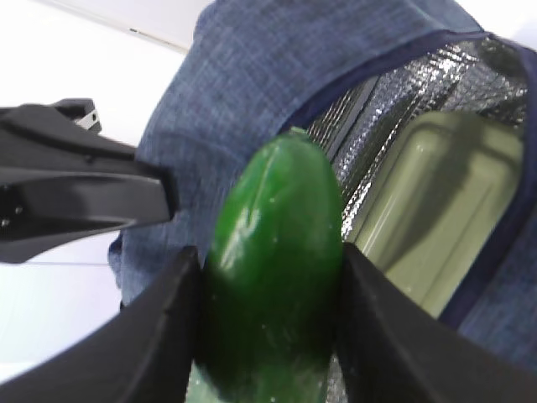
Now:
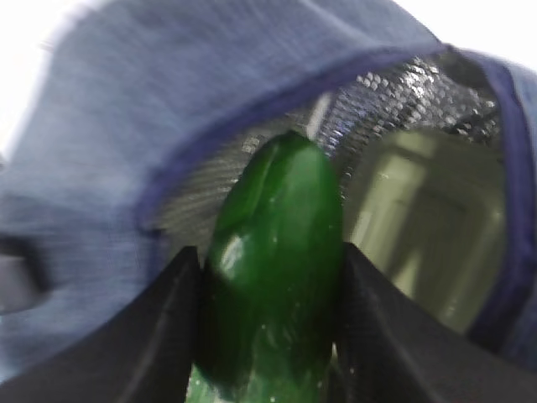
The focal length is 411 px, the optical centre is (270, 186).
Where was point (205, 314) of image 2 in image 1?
on the gripper
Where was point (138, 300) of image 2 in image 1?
on the gripper
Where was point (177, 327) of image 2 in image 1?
on the gripper
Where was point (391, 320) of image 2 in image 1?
on the gripper
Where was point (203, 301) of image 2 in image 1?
on the gripper
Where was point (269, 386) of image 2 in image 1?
moved
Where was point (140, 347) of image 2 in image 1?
on the gripper
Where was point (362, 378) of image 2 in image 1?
on the gripper
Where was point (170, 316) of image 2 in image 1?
on the gripper
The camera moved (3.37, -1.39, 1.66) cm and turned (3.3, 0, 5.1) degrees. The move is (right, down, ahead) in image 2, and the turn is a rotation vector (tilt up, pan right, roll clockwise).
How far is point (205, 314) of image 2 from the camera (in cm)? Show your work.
In image 1: it moves with the camera, so can't triangulate
Depth ≈ 10.3 cm
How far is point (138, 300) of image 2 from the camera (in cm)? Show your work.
In image 1: it moves with the camera, so can't triangulate
Depth ≈ 8.6 cm
